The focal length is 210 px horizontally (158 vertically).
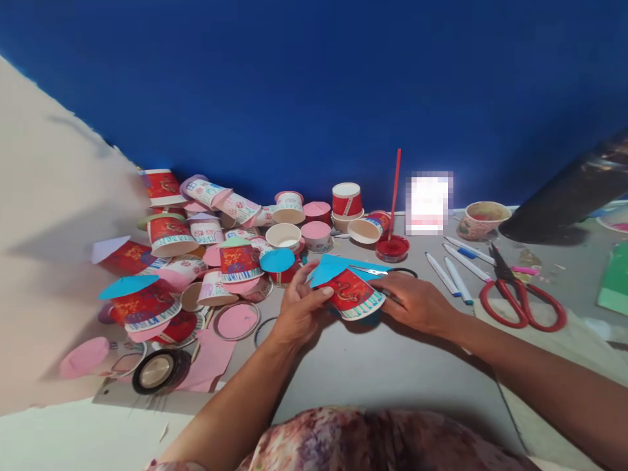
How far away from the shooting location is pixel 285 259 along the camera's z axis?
1.201 ft

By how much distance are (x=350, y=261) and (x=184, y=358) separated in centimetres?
34.9

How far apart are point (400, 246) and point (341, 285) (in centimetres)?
19.9

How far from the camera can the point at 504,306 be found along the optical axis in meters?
0.32

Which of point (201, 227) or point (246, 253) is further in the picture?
point (201, 227)

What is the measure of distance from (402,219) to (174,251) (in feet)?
1.57

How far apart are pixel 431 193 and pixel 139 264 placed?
83.8 cm

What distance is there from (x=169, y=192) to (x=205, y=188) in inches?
3.07

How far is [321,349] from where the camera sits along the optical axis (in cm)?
32.1

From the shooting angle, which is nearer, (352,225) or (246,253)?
(246,253)

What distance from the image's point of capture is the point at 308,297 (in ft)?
0.88

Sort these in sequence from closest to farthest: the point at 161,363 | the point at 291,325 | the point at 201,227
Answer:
the point at 291,325
the point at 161,363
the point at 201,227

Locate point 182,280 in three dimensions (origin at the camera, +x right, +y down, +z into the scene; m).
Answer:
(-0.222, 0.102, 0.358)

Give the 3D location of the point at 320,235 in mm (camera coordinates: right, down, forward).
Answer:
(13, 0, 420)

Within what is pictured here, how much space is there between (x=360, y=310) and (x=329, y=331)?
113mm

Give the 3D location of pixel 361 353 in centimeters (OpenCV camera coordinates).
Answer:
(7.3, 24.0, 31.3)

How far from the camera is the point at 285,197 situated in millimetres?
442

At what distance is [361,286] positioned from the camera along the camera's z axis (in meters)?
0.28

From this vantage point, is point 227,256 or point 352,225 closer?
point 227,256

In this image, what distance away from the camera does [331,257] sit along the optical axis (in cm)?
44.6

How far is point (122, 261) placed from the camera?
0.36 meters

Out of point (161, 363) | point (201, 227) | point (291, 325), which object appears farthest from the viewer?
point (201, 227)

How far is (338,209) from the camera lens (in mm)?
433
